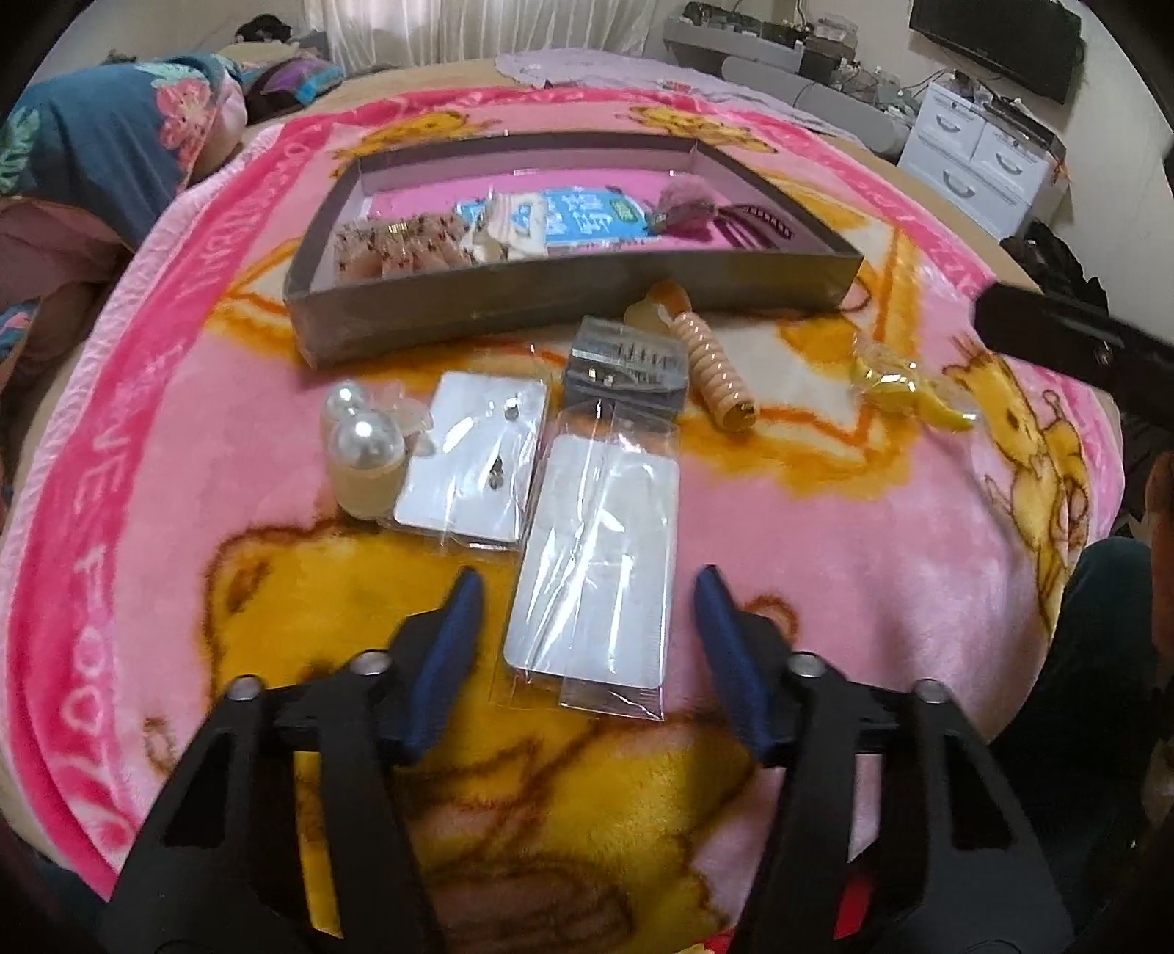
To guide a person at the camera from the pearl ornament to the dark clip packet @ x=628, y=362, do I say go right or left?
Right.
If the pearl ornament slid sideways at a constant speed, which way, left or right, would get it out of the photo later?
Right.
